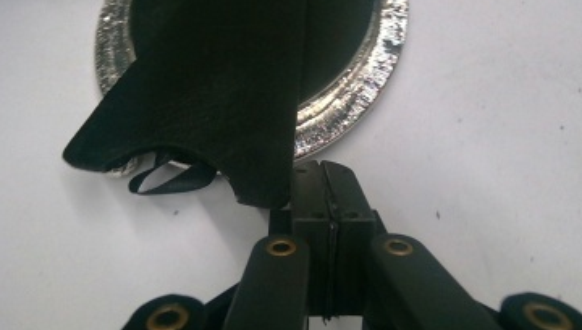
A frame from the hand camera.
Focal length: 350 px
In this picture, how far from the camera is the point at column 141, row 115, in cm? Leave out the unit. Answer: 11.0
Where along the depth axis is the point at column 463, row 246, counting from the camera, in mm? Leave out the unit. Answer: 111
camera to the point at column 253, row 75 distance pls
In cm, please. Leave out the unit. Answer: 12.2
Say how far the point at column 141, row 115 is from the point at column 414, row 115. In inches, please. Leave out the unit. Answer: 3.8
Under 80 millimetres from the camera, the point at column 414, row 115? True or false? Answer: false
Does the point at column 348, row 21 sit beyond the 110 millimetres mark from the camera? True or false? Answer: true
